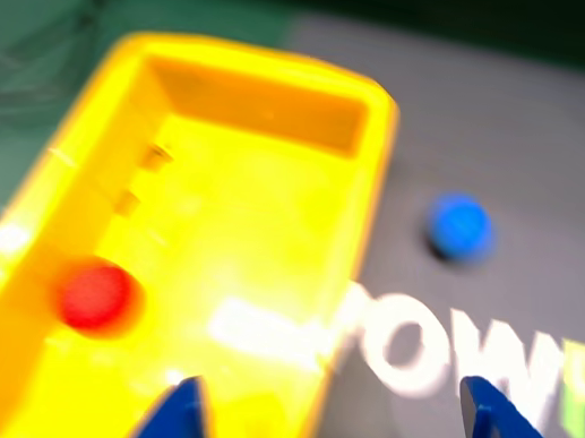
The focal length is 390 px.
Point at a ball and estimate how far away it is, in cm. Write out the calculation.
Pixel: (95, 294)
Edge pixels: (59, 297), (130, 297)
Apparent size = 130 - 59 = 71 px
Physical size ≈ 3.2 cm
Distance from the camera = focal length · physical size / apparent size = 390 · 3.2 / 71 = 17.6 cm
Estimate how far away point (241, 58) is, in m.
0.198
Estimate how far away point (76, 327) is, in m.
0.181
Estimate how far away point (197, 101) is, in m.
0.222
